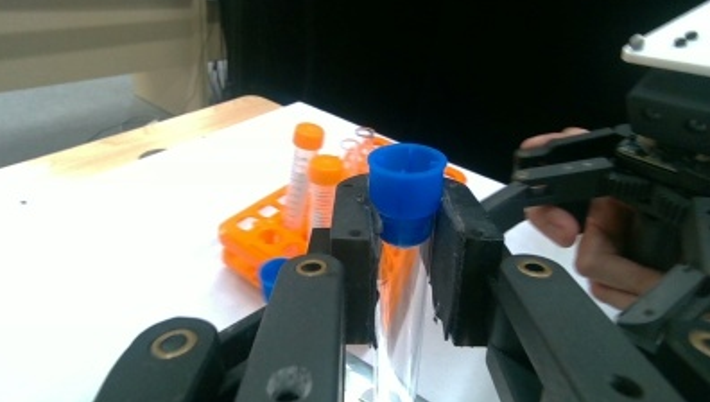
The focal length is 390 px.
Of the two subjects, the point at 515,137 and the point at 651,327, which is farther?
the point at 515,137

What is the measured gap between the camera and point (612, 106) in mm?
885

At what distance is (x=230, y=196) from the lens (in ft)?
1.308

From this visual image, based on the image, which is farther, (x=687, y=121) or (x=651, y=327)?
(x=687, y=121)

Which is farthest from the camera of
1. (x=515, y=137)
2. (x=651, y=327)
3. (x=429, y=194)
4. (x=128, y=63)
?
(x=128, y=63)

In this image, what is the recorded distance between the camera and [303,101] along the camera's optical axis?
4.818 feet

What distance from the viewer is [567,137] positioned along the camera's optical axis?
227 mm

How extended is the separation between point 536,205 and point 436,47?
99.7cm

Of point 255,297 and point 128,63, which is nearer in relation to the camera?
point 255,297

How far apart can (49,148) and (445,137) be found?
1.534m

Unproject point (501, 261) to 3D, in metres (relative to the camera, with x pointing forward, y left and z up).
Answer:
(0.078, -0.029, -0.012)

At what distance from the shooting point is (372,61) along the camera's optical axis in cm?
123.5

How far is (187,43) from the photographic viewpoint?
5.338 ft

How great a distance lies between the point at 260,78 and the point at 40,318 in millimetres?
1297

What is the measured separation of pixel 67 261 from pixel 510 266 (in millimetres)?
339

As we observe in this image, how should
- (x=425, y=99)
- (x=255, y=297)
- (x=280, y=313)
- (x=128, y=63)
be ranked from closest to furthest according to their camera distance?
(x=280, y=313) < (x=255, y=297) < (x=425, y=99) < (x=128, y=63)

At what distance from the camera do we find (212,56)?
66.36 inches

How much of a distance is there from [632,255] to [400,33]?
1.058 meters

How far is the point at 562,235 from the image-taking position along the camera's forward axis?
0.697ft

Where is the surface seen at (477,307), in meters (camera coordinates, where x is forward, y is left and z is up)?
(0.081, -0.026, -0.022)

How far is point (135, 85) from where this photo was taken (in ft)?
6.657

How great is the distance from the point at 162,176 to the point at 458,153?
0.911 meters

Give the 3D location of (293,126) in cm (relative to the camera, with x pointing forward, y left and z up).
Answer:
(55.6, 8.8, 10.6)
